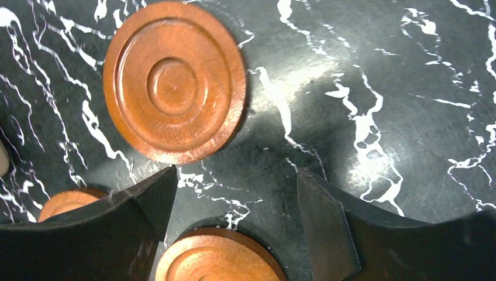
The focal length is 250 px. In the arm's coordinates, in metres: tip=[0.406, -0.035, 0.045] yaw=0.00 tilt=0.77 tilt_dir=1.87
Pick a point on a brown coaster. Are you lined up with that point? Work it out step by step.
Brown coaster: at (174, 78)
Where the gripper would land if it went straight down: (249, 161)
Offset right in the picture ≈ -0.051 m
Offset up in the picture ≈ 0.058 m
Picture right, in the arm's axes = (cos(yaw), sin(yaw)) = (cos(0.00), sin(0.00)) = (1.000, 0.000)
Picture up, in the arm's axes = (-sin(yaw), cos(yaw)) = (0.000, 1.000)
Move = offset right × picture right + offset up × picture up = -0.051 × (1.000, 0.000) + 0.058 × (0.000, 1.000) = (-0.051, 0.058) m
Target = tip + move = (0.406, -0.035) + (-0.051, 0.058) = (0.355, 0.023) m
Distance to move = √((-0.051)² + 0.058²) = 0.077 m
Lined up (within 0.02 m)? 0.077 ≥ 0.02, so no
